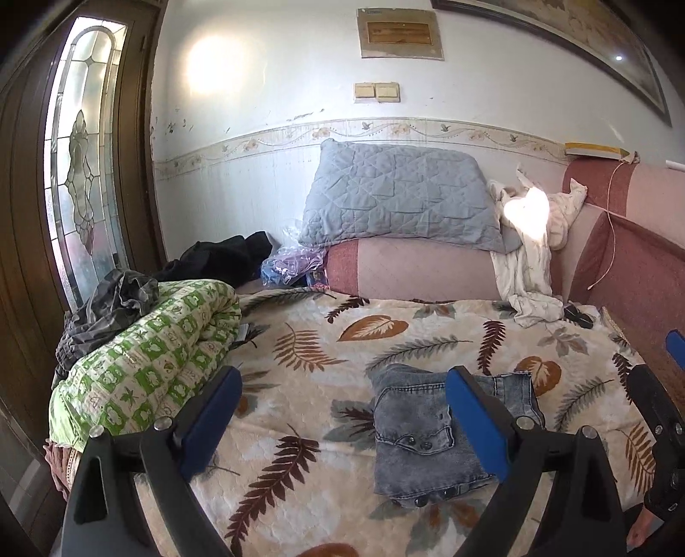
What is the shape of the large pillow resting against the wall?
Roughly rectangular
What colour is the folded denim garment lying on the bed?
Faded greyish blue
quick check: the leaf-patterned blanket at (x=308, y=342) or the spot at (x=410, y=269) closer to cam?
the leaf-patterned blanket
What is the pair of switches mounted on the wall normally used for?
Turning lights on and off
